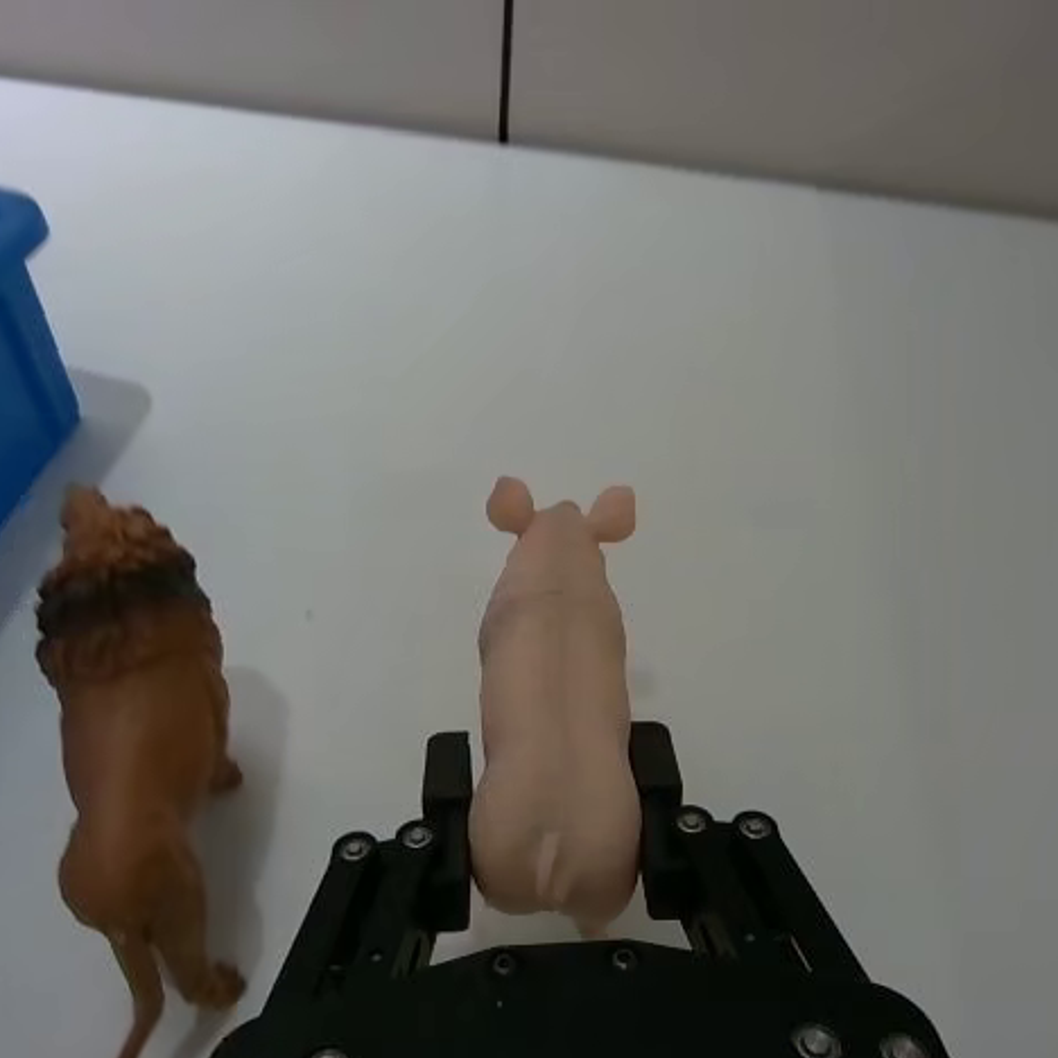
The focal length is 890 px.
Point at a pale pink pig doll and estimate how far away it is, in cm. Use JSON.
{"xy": [550, 649], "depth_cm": 16.4}
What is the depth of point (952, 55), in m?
0.370
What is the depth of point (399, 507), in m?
0.270
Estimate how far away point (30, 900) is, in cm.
18.6
